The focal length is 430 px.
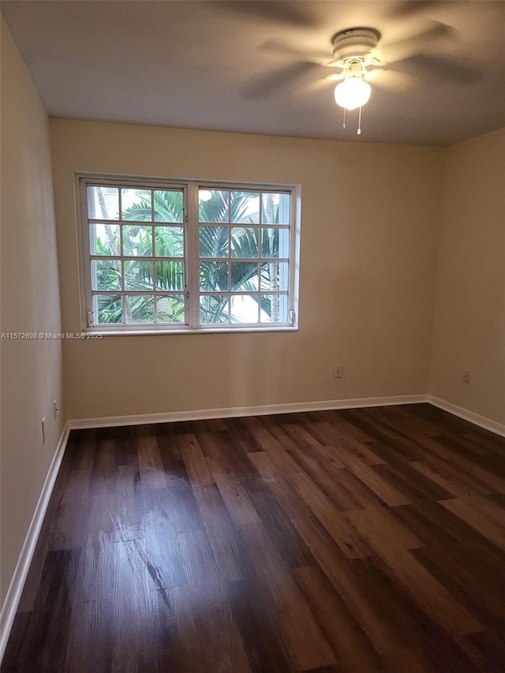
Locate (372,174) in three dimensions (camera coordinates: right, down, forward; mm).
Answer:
(1063, -1439, 3840)

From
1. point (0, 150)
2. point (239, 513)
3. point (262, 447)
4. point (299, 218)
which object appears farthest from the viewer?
point (299, 218)

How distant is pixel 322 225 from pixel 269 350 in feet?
3.94

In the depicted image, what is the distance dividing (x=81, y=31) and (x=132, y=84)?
1.91 ft

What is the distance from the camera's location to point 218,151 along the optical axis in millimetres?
3490

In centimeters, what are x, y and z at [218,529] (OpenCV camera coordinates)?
(-17, 98, 219)

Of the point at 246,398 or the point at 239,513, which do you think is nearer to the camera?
the point at 239,513

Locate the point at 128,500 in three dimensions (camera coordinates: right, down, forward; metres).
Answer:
(-0.71, 0.94, 2.46)

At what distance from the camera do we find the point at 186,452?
3.09 m

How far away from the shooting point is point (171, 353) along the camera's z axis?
11.9 feet

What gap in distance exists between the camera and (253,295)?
153 inches

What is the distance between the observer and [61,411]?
3152mm

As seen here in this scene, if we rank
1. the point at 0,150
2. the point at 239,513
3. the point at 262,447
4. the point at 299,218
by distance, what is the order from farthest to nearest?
the point at 299,218
the point at 262,447
the point at 239,513
the point at 0,150

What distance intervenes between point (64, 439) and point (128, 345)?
2.80 ft

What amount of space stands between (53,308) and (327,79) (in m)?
2.22

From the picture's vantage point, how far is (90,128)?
3.21 m

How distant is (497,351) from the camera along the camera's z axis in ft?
11.5

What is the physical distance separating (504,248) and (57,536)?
3.63 metres

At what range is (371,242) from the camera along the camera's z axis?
393cm

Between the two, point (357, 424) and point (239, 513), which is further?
point (357, 424)

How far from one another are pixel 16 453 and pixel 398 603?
1.68 meters

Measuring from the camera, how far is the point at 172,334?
3605 mm

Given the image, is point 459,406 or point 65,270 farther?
point 459,406
